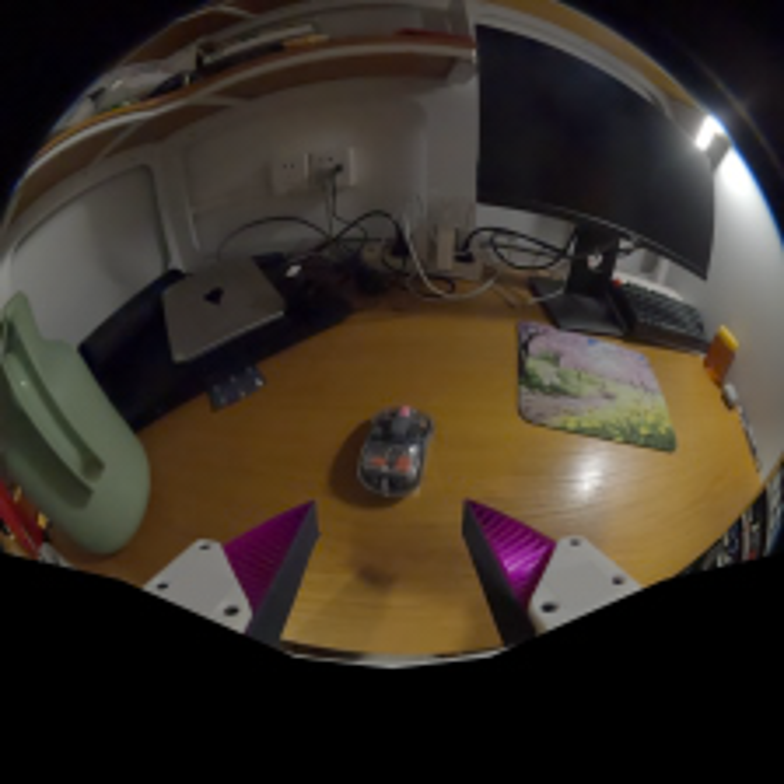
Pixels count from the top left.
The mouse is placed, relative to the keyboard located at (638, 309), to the left in this shot.
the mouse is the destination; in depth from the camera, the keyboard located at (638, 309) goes closer
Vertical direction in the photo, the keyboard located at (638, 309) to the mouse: down.
